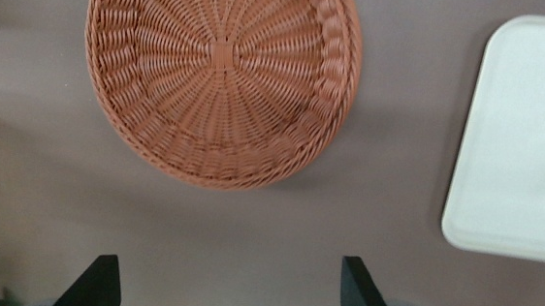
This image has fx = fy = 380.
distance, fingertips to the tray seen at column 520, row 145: 15in.
